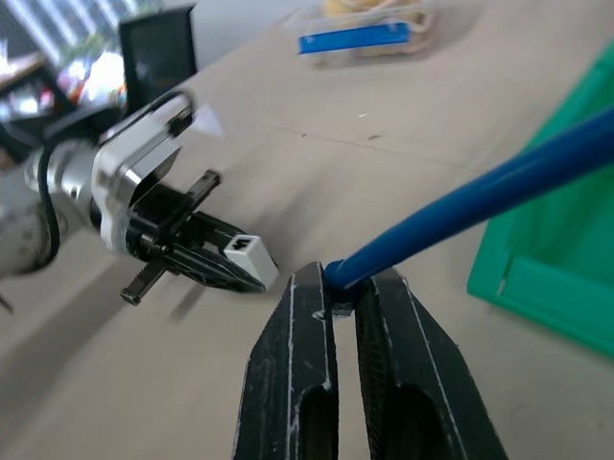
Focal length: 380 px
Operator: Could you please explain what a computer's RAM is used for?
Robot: RAM temporarily stores the data and programs that a computer is currently using, so they can be accessed quickly.
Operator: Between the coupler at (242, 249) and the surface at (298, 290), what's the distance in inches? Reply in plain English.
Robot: About 6.4 inches, straight-line.
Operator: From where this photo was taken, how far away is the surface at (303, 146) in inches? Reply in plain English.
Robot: 15.4 inches, roughly.
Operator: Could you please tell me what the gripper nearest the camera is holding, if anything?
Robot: It is holding the end of a long, blue, cable-like object.
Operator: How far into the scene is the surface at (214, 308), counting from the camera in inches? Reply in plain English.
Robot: 10.7 inches or so.
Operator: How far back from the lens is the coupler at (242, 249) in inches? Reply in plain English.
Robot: Its depth is about 9.4 inches.
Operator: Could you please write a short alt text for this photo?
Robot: Two robot grippers work above a pale tabletop, one with a blue cable-like object and the other with a small white block.
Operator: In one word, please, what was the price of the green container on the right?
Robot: Unknown, as a photo can't show its price.
